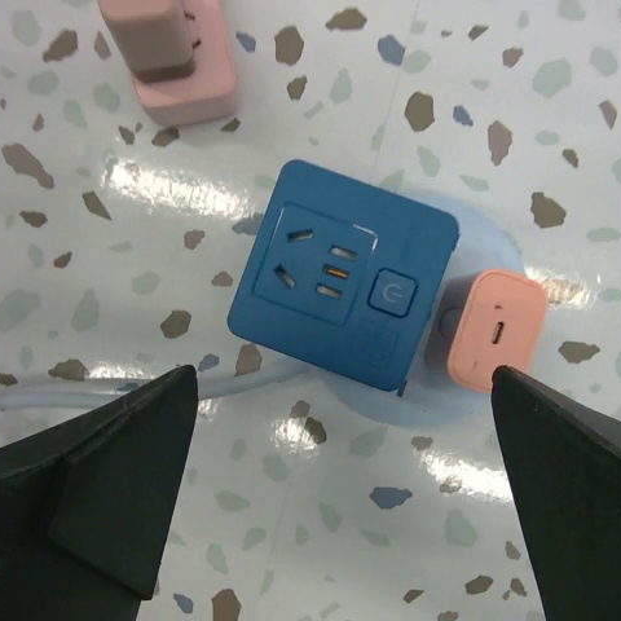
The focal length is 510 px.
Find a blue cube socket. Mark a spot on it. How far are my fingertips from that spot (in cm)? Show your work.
Where the fingertips would meet: pixel (343, 379), depth ≈ 14.9 cm
Blue cube socket: pixel (347, 259), depth ≈ 15.8 cm
Ahead = object depth - fingertip depth = 15.8 - 14.9 = 0.9 cm
Right of the fingertips ≈ 0.1 cm
Down from the fingertips ≈ -3.6 cm
Distance = √(ahead² + right² + down²) = √(0.9² + 0.1² + (-3.6)²) = 3.7 cm
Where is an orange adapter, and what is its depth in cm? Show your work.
Position in the image: (490, 316)
Edges: (468, 387), (505, 270)
Apparent span = √((505 - 468)² + (387 - 270)²) = 123 px
Real span ≈ 4.2 cm
Depth = focal length × real span / apparent span = 510 × 4.2 / 123 = 17.4 cm
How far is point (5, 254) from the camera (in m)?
0.25
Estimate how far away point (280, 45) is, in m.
0.24
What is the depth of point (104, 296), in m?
0.25
